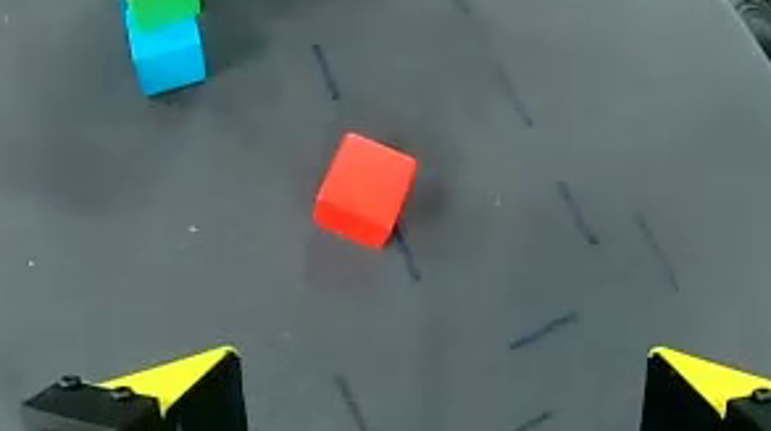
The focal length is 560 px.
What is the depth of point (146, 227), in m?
0.20
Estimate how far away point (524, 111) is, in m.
0.27
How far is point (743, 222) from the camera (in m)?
0.29
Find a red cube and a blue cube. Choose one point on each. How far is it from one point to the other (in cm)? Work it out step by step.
Red cube: at (361, 195), depth: about 20.2 cm
Blue cube: at (169, 61), depth: about 20.9 cm
Difference in the image plane: about 10.2 cm
Depth difference = 20.9 - 20.2 = 0.7 cm
Distance = sqrt(difference in the image plane^2 + depth difference^2) = sqrt(10.2^2 + 0.7^2) = 10.2 cm
